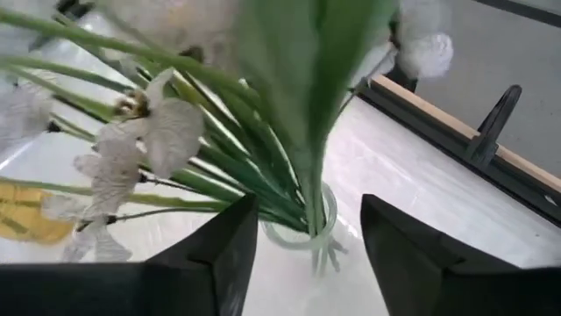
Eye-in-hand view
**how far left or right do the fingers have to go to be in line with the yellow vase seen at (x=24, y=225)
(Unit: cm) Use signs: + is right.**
-31.4

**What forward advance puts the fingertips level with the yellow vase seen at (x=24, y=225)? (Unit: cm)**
18.3

